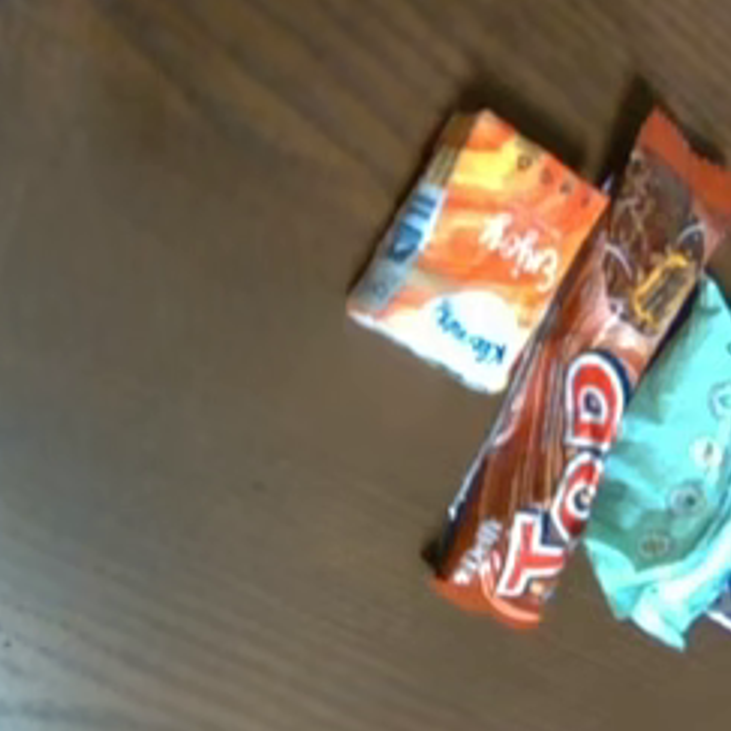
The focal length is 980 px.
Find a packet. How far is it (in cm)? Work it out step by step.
Pixel: (518, 512)
Edge pixels: (472, 608), (693, 153)
Size in pixels = √((693 − 472)² + (608 − 153)²) = 506 px
Real size ≈ 17.0 cm
Depth = focal length × real size / size in pixels = 980 × 17.0 / 506 = 32.9 cm
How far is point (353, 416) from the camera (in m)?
0.33
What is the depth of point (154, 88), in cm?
28.5
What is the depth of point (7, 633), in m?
0.31
